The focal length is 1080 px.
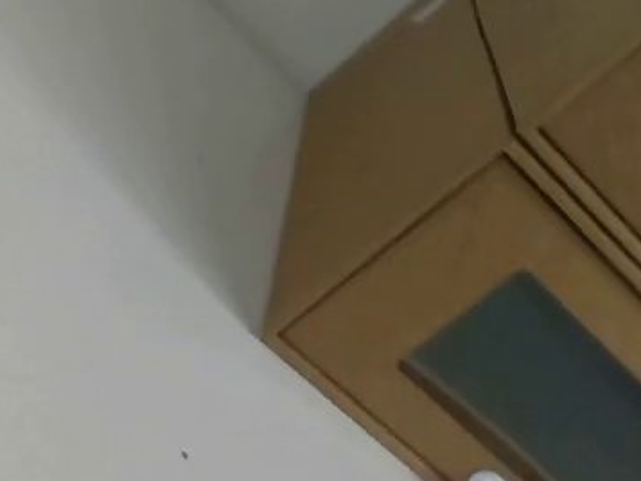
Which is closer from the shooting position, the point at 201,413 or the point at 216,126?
the point at 201,413

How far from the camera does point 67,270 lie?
1.392 ft

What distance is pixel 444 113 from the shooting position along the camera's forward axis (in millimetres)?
536

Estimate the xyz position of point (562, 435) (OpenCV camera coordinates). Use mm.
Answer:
(115, 93, 514)

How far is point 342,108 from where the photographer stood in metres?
0.690

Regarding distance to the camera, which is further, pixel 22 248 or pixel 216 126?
pixel 216 126

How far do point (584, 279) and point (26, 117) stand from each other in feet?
0.833

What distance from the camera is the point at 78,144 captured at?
1.636ft

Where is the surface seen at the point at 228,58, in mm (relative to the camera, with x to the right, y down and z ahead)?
(-63, -126, 751)

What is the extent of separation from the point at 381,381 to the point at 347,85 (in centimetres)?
27.8

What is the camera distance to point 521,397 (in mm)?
506

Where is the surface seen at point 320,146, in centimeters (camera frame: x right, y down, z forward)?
(0.0, -5.8, 66.1)

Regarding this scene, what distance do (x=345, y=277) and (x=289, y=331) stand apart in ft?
0.122

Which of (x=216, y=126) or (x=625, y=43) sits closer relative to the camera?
(x=625, y=43)

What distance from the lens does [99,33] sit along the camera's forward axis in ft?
1.982

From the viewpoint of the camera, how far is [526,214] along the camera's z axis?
463mm

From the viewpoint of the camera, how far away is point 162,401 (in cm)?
41.1

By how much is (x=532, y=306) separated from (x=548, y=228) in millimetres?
39

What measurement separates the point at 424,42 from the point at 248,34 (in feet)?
0.538

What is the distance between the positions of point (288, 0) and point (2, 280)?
0.418m

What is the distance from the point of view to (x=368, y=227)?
499mm
